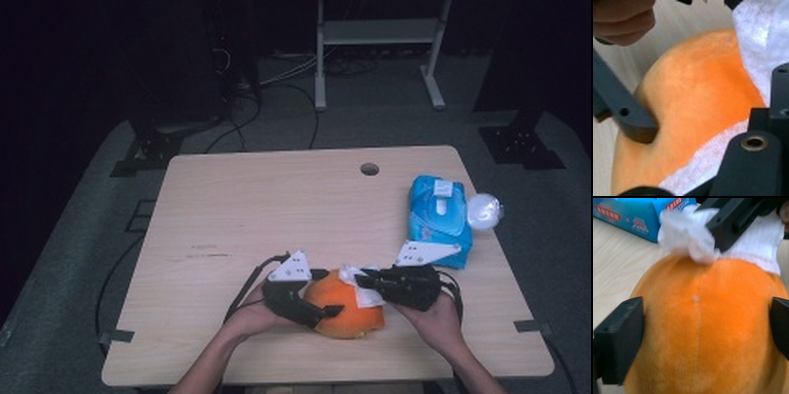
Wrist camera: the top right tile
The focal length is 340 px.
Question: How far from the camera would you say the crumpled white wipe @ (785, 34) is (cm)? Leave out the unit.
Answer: 11.3

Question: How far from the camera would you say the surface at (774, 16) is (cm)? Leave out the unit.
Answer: 12.2

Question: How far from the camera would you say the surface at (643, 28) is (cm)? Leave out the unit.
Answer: 22.3

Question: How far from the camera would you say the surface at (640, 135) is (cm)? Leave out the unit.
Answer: 10.7

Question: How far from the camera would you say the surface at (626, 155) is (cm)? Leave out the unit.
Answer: 12.0

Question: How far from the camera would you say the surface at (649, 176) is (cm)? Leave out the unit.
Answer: 10.4

